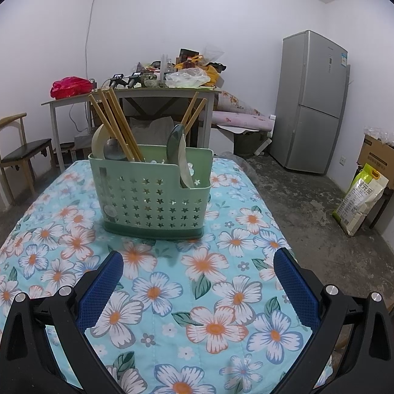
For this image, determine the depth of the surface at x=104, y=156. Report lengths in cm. 22.9cm
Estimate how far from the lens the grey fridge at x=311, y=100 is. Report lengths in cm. 143.2cm
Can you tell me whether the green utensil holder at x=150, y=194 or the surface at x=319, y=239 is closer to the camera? the green utensil holder at x=150, y=194
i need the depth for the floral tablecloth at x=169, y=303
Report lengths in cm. 20.6cm
